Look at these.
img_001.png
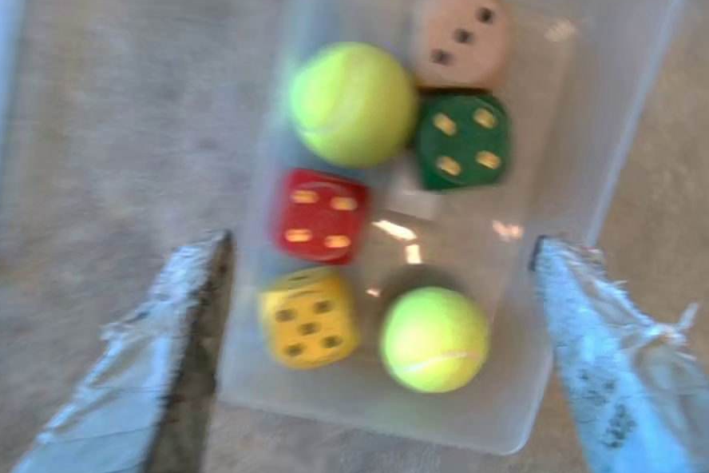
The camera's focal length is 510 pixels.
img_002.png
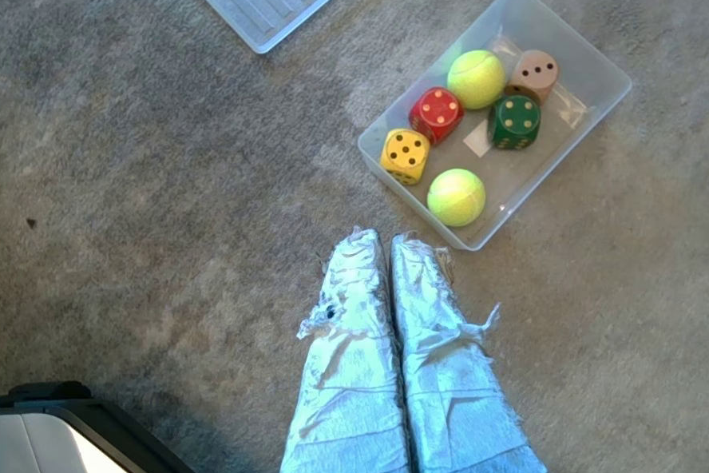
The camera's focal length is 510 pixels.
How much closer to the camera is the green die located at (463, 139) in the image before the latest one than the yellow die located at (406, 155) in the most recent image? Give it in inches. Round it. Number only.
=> 12
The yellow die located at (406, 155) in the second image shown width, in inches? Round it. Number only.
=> 2
